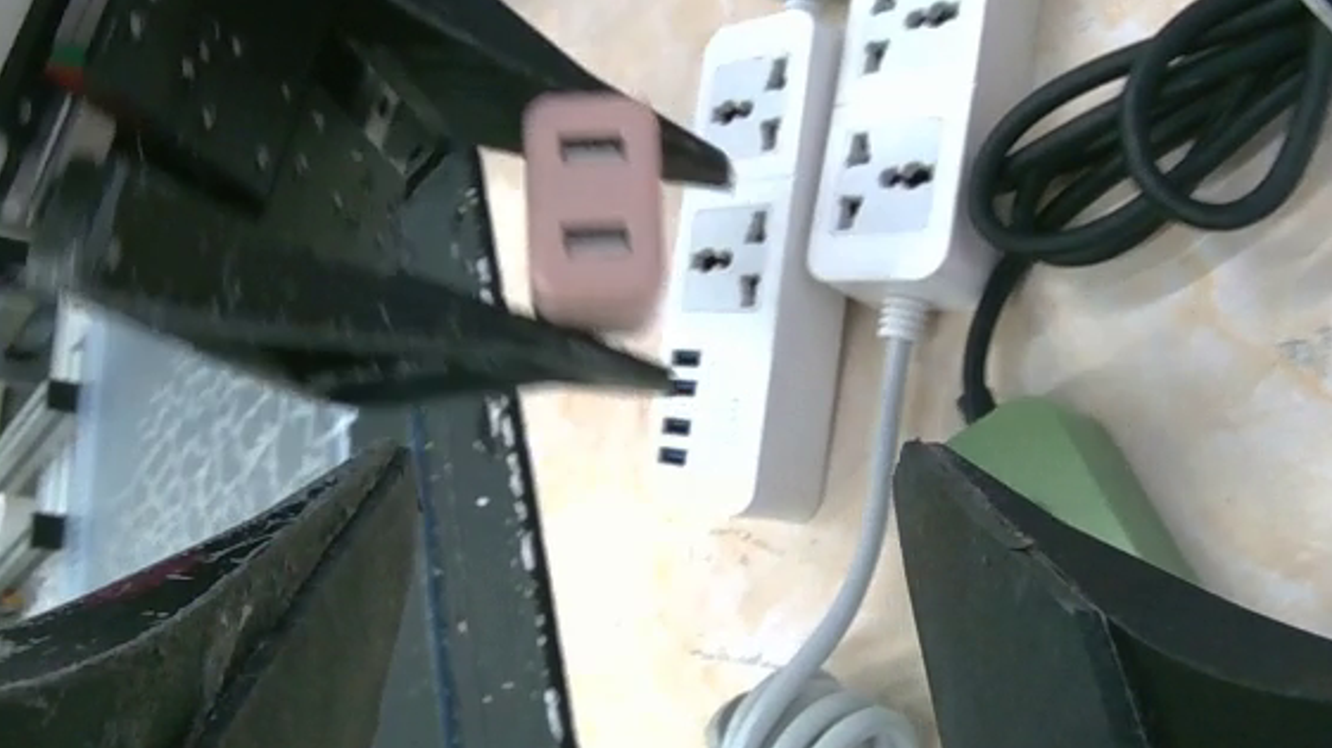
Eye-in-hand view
**Question:** In terms of width, is the pink plug smaller than 36 mm?
**Answer:** yes

**Question:** Which way in the image, up or down, should the robot move the green power strip to put it at the pink plug?
**Answer:** up

**Question:** The pink plug is the target. Which way does the green power strip have to move in the image to reach it, right or left?
**Answer:** left

